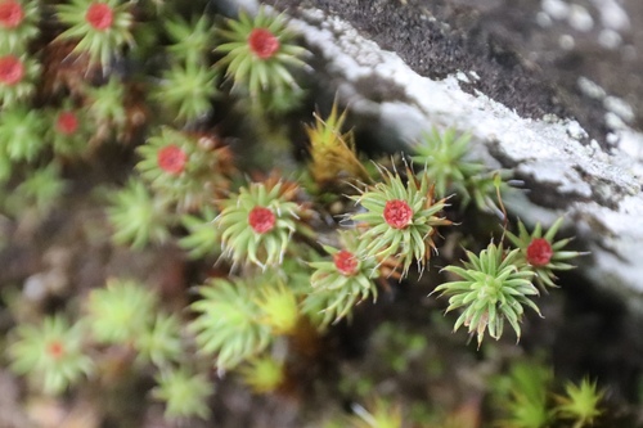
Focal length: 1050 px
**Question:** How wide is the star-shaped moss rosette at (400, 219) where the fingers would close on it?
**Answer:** 1.1 centimetres

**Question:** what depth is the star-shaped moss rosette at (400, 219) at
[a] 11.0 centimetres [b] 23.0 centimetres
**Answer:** a

